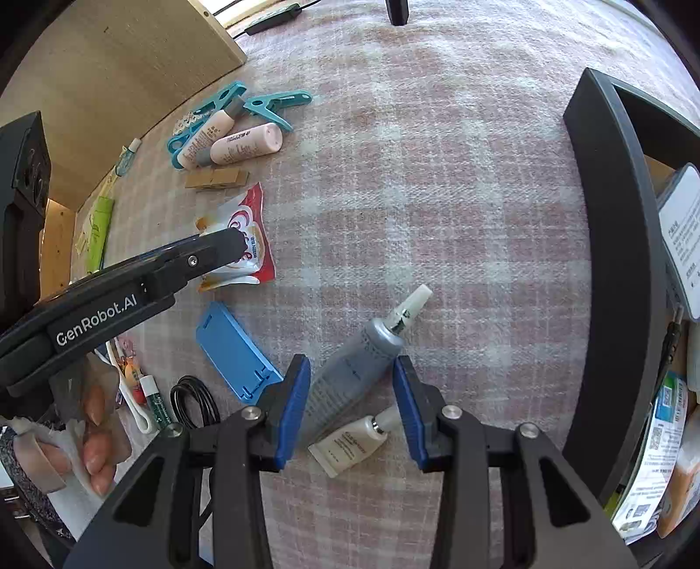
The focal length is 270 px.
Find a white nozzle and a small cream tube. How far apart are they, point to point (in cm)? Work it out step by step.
White nozzle: pixel (399, 318), depth ≈ 12.3 cm
Small cream tube: pixel (348, 445), depth ≈ 13.3 cm
Difference in the image plane ≈ 7.6 cm
Depth difference = 13.3 − 12.3 = 1.0 cm
Distance = √(difference in the image plane² + depth difference²) = √(7.6² + 1.0²) = 7.7 cm
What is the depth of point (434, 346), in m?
0.127
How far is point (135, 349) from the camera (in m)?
0.227
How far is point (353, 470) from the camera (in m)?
0.139
